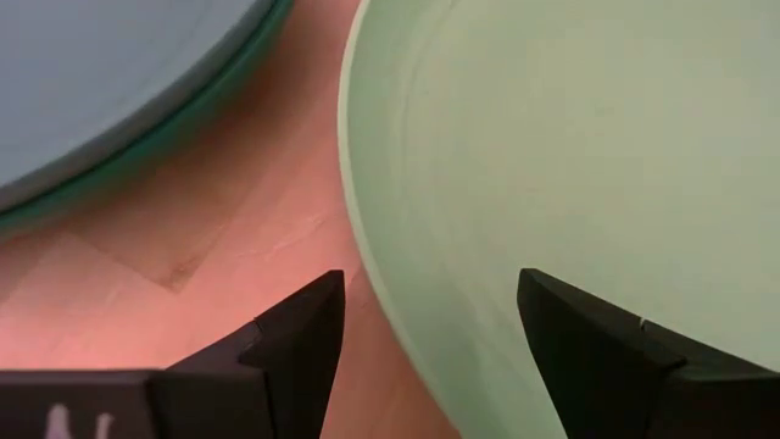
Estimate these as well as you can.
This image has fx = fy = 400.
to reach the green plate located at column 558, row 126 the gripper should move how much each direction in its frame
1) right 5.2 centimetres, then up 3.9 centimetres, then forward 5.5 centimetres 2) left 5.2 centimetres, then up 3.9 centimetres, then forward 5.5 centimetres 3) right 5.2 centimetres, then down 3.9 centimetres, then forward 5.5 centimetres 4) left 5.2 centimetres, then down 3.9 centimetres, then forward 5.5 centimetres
1
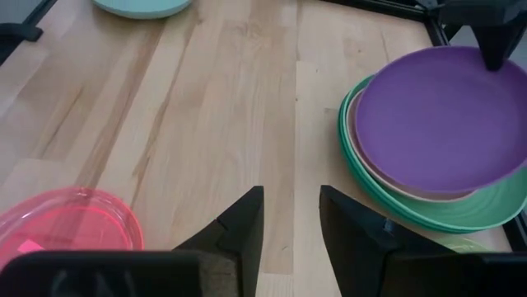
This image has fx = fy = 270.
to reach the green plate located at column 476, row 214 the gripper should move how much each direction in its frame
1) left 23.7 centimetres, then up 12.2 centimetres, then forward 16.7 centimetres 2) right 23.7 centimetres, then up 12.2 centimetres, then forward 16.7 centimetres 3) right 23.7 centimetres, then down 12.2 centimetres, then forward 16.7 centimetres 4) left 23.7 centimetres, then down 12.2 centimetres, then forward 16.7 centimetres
3
